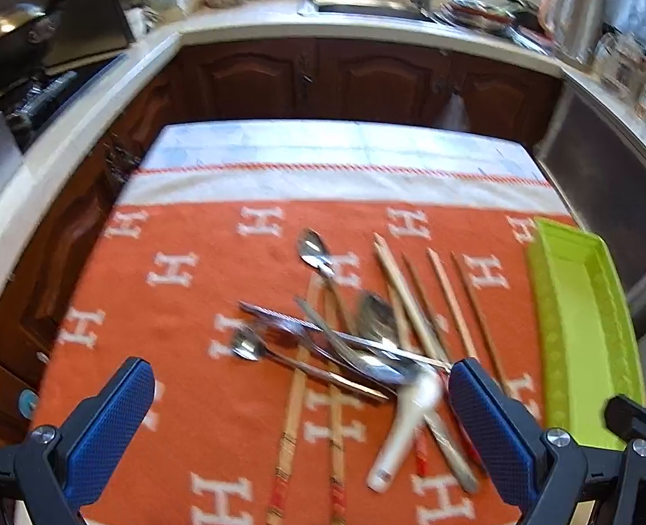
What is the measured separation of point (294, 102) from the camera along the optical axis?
0.872 metres

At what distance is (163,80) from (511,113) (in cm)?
96.2

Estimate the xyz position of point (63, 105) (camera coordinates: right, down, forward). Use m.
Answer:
(-0.443, -0.276, 0.437)

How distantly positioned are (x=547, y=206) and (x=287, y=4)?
964 mm

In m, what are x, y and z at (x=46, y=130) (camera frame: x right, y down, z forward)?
(-0.422, -0.208, 0.387)

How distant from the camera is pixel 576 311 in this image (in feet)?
1.095

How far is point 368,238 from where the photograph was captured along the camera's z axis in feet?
1.282

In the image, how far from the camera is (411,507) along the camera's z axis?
217 millimetres

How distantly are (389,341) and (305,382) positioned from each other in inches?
3.23

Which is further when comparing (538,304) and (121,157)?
(121,157)

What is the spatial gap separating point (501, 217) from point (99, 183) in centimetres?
61.1

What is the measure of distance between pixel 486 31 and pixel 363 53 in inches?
17.94

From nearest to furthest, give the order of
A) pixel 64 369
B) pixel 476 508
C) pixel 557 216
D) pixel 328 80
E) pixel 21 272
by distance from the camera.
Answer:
pixel 476 508
pixel 64 369
pixel 21 272
pixel 557 216
pixel 328 80

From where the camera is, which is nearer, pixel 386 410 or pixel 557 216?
pixel 386 410

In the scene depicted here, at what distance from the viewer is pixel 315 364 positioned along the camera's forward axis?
0.964 ft

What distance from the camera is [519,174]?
50.5 cm

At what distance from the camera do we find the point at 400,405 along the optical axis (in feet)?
0.849

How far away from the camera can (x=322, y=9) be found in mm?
899

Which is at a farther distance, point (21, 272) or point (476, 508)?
point (21, 272)

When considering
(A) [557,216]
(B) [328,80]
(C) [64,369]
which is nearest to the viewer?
(C) [64,369]

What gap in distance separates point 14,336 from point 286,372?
0.330m

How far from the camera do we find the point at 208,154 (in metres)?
0.493

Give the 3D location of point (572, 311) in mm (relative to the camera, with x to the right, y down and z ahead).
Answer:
(296, 57, 334)
